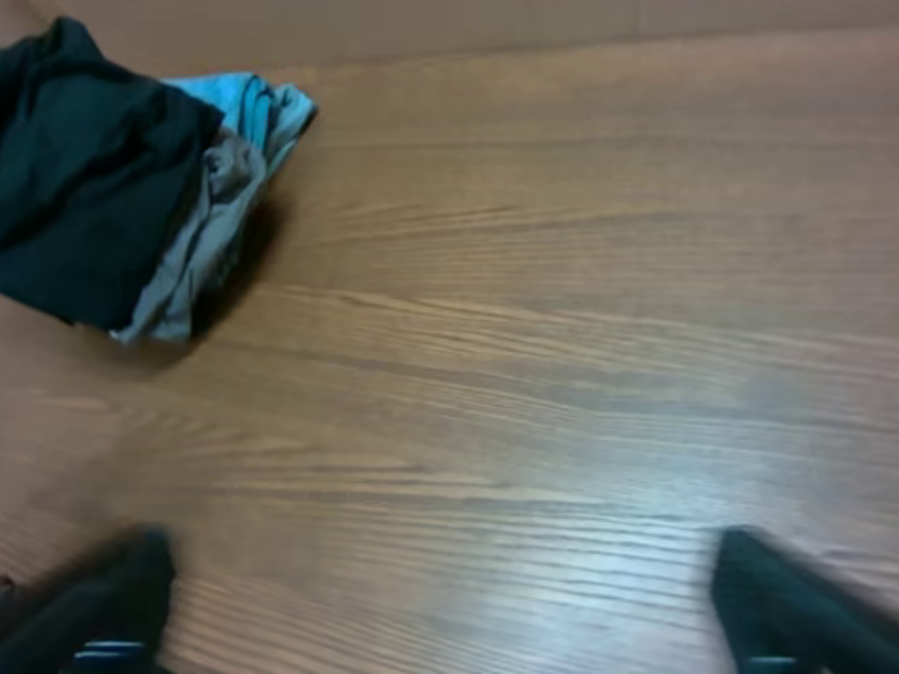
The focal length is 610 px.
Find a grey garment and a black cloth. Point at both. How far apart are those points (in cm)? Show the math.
Grey garment: at (191, 270), depth ≈ 59.8 cm
Black cloth: at (58, 193), depth ≈ 54.9 cm
Offset across the image ≈ 12.1 cm
Depth offset = 59.8 - 54.9 = 4.9 cm
Distance = √(offset across the image² + depth offset²) = √(12.1² + 4.9²) = 13.1 cm
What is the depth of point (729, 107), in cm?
61.8
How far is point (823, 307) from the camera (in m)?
0.487
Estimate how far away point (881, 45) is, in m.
0.602
